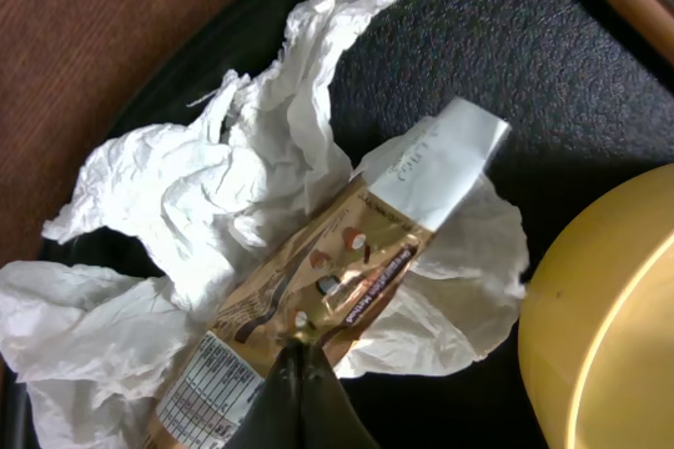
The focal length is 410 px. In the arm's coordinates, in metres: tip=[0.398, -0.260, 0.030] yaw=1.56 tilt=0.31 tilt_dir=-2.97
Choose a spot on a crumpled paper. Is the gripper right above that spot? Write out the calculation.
Crumpled paper: at (192, 213)
Going straight down, the gripper lands at: (310, 314)
Error right in the image: about -0.027 m
Error up in the image: about 0.036 m
Image right, in the arm's axes = (cos(yaw), sin(yaw)) = (cos(1.56), sin(1.56)) = (0.011, 1.000)
Image up, in the arm's axes = (-sin(yaw), cos(yaw)) = (-1.000, 0.011)
Move = error right * image right + error up * image up = -0.027 * (0.011, 1.000) + 0.036 * (-1.000, 0.011) = (-0.036, -0.027) m
Target = tip + move = (0.398, -0.260) + (-0.036, -0.027) = (0.362, -0.287) m
Distance to move = sqrt((-0.036)^2 + (-0.027)^2) = 0.045 m
Lined up (within 0.02 m)? 0.045 >= 0.02, so no
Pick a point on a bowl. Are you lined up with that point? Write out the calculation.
Bowl: at (642, 326)
Going straight down, the gripper lands at: (310, 314)
Error right in the image: about 0.104 m
Error up in the image: about -0.001 m
Image right, in the arm's axes = (cos(yaw), sin(yaw)) = (cos(1.56), sin(1.56)) = (0.011, 1.000)
Image up, in the arm's axes = (-sin(yaw), cos(yaw)) = (-1.000, 0.011)
Move = error right * image right + error up * image up = 0.104 * (0.011, 1.000) + (-0.001) * (-1.000, 0.011) = (0.002, 0.104) m
Target = tip + move = (0.398, -0.260) + (0.002, 0.104) = (0.400, -0.156) m
Distance to move = sqrt(0.002^2 + 0.104^2) = 0.104 m
Lined up (within 0.02 m)? 0.104 >= 0.02, so no
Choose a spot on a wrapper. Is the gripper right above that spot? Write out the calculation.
Wrapper: at (317, 281)
Going straight down, the gripper lands at: (310, 314)
Error right in the image: about 0.003 m
Error up in the image: about 0.022 m
Image right, in the arm's axes = (cos(yaw), sin(yaw)) = (cos(1.56), sin(1.56)) = (0.011, 1.000)
Image up, in the arm's axes = (-sin(yaw), cos(yaw)) = (-1.000, 0.011)
Move = error right * image right + error up * image up = 0.003 * (0.011, 1.000) + 0.022 * (-1.000, 0.011) = (-0.022, 0.003) m
Target = tip + move = (0.398, -0.260) + (-0.022, 0.003) = (0.376, -0.257) m
Distance to move = sqrt((-0.022)^2 + 0.003^2) = 0.022 m
Lined up (within 0.02 m)? 0.022 >= 0.02, so no
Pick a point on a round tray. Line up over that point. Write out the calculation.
Round tray: at (604, 125)
Going straight down, the gripper lands at: (310, 314)
Error right in the image: about 0.084 m
Error up in the image: about 0.060 m
Image right, in the arm's axes = (cos(yaw), sin(yaw)) = (cos(1.56), sin(1.56)) = (0.011, 1.000)
Image up, in the arm's axes = (-sin(yaw), cos(yaw)) = (-1.000, 0.011)
Move = error right * image right + error up * image up = 0.084 * (0.011, 1.000) + 0.060 * (-1.000, 0.011) = (-0.059, 0.085) m
Target = tip + move = (0.398, -0.260) + (-0.059, 0.085) = (0.339, -0.175) m
Distance to move = sqrt((-0.059)^2 + 0.085^2) = 0.103 m
Lined up already (within 0.02 m)? 0.103 >= 0.02, so no
